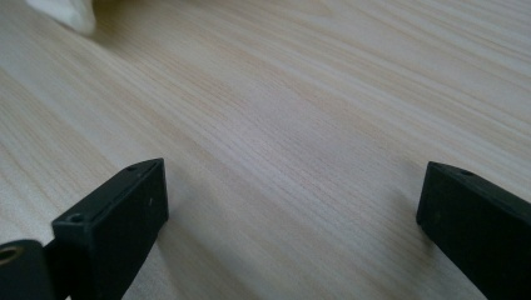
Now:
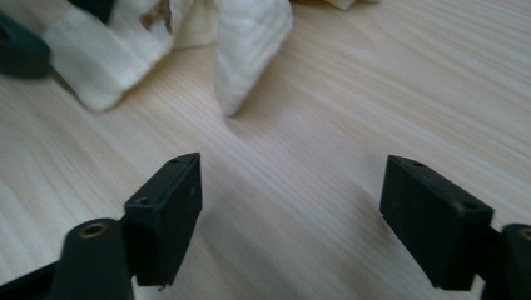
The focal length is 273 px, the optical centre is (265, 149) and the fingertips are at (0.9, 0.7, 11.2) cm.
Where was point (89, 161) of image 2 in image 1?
[30, 131]
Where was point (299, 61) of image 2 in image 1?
[251, 28]
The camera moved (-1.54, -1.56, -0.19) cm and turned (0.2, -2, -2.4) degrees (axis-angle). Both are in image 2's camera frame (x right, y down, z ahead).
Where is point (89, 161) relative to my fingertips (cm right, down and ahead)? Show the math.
Match in image 1: (30, 131)
Lens distortion: small
With the camera's turn undone = (30, 131) rotated by (-0.2, 2, 2.4) degrees = (47, 123)
Shift in x = 47 − 89 = -42 px
Pixels from centre = 47 − 265 = -218 px
Depth = (focal length × move right − pixels from centre × move ahead) / shift = (273 × (-1.54) − (-218) × (-0.19)) / (-42) = (-420.42 − 41.42) / (-42) = -461.84 / (-42) = 11.0 cm
Right of the camera = (x − centre x) × depth / focal length = (89 − 265) × 11.0 / 273 = -7.1 cm
Down from the camera = (y − centre y) × depth / focal length = (161 − 149) × 11.0 / 273 = 0.5 cm
Offset = (right, down, depth) − fingertips = (-7.1, 0.5, 11.0) − (0.9, 0.7, 11.2) = (-8.0, -0.2, -0.2) cm
If I closed now, would that point be between the fingertips? no
